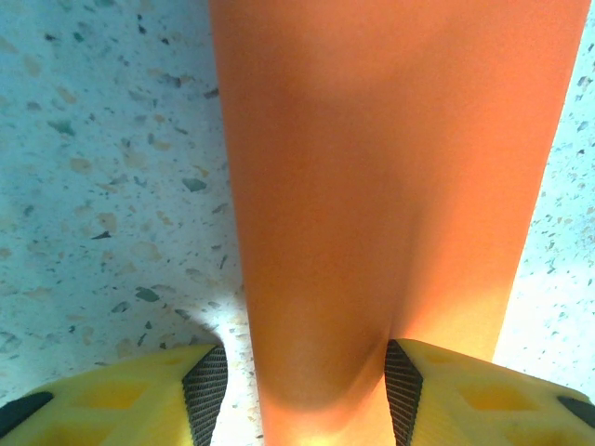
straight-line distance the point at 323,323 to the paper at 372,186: 1.4 in
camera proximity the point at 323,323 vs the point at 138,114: the point at 138,114
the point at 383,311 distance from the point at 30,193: 3.3 in
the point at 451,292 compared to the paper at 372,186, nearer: the paper at 372,186
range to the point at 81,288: 2.8 in
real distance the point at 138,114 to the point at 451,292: 3.7 in
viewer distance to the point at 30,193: 2.4 in
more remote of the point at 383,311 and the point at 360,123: the point at 383,311
